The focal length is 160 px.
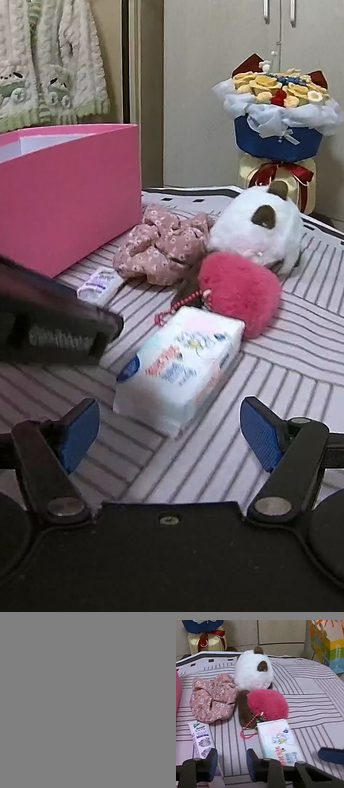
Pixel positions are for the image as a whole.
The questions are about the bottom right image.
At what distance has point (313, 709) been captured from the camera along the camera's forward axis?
10.35 inches

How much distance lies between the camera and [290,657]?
0.50 meters

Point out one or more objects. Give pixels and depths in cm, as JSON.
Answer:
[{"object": "white plush", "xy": [255, 671], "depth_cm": 24.0}, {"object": "fluffy pink pompom", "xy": [267, 705], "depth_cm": 21.7}, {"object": "crinkled floral scrunchie", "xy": [213, 701], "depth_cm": 22.7}, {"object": "striped cloth", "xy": [322, 704], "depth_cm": 28.0}]

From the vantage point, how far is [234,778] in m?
0.16

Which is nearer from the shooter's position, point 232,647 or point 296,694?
point 296,694

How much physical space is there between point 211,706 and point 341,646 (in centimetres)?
62.0

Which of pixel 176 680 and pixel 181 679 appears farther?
pixel 181 679

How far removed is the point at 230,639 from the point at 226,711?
80.3cm

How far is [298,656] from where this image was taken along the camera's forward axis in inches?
43.09

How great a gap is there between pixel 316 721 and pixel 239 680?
14.0cm

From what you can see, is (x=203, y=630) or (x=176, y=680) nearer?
(x=176, y=680)

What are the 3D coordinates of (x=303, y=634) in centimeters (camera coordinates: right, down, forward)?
(31.8, -48.4, 98.8)

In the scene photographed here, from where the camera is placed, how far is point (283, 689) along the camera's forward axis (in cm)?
29.6

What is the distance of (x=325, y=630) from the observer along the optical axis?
0.57 metres

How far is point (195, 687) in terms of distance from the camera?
0.800 ft

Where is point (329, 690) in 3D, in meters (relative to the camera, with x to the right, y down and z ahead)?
(0.153, -0.030, 0.316)

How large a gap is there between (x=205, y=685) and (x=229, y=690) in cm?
4.8

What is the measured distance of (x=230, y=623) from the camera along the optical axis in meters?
0.83
